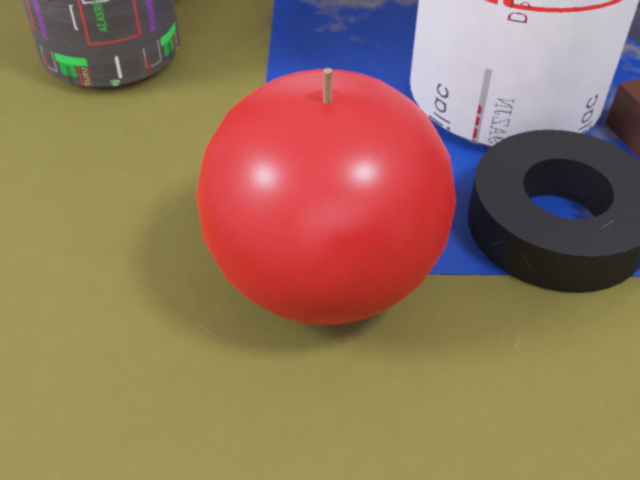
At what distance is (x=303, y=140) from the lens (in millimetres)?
210

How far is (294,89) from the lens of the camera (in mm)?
225

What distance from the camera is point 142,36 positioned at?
0.331m

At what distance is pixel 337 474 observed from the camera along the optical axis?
22.2cm

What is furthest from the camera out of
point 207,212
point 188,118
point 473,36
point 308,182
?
point 188,118

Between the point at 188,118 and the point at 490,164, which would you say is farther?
the point at 188,118

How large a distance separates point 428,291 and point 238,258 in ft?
0.259

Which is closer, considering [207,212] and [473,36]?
[207,212]

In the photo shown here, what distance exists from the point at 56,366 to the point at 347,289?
0.100 m

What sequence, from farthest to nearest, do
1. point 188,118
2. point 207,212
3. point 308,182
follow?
point 188,118, point 207,212, point 308,182

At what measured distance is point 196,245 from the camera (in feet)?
0.929

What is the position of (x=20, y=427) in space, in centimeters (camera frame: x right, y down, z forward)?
(-9.0, 5.6, 23.2)

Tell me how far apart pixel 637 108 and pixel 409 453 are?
6.90 inches

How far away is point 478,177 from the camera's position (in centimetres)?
28.1

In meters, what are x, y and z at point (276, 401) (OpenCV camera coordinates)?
(-0.013, 0.050, 0.238)

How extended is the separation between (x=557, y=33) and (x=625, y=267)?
0.086 metres

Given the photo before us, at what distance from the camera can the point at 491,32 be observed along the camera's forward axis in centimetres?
27.9

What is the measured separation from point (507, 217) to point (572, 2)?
7.7 cm

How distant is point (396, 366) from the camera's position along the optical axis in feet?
0.812

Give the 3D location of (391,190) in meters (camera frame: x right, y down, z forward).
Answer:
(0.019, -0.013, 0.210)

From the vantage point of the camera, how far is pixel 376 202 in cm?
20.9

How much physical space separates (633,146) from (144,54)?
0.693 ft
